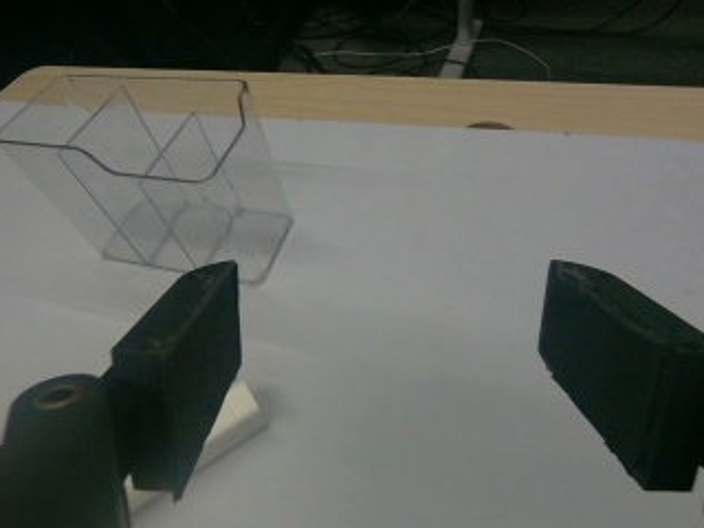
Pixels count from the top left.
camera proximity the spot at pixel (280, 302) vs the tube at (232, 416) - the tube at (232, 416)
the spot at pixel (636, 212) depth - 295 millimeters
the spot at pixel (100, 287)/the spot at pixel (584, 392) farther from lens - the spot at pixel (100, 287)
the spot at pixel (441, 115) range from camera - 400 millimeters
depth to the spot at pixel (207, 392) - 80 millimeters
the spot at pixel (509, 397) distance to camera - 234 millimeters
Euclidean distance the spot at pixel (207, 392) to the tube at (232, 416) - 153 millimeters
